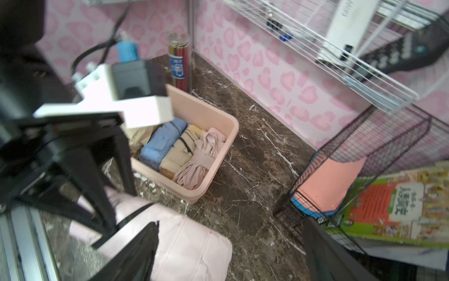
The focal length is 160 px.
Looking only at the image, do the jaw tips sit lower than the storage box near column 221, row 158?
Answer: Yes
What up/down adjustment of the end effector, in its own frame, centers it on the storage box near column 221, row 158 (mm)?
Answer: 87 mm down
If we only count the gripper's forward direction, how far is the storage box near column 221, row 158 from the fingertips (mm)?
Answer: Roughly 215 mm
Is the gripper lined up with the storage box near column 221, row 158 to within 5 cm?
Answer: No
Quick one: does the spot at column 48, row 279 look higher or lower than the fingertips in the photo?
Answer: Lower
